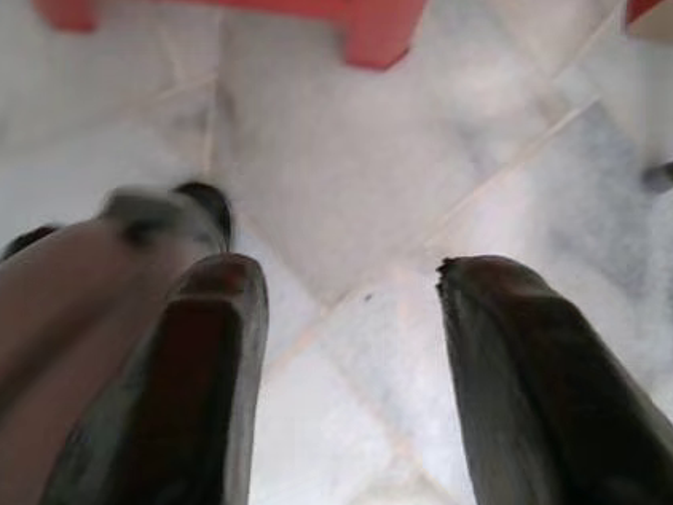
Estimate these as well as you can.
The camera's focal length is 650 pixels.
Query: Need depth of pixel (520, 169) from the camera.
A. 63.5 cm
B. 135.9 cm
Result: A.
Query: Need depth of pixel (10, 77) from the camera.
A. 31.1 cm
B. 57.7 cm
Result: B.
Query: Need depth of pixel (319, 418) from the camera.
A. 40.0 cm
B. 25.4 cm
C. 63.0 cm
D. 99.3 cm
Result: C.
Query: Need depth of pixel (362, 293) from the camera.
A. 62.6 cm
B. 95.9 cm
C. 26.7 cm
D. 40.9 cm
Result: A.
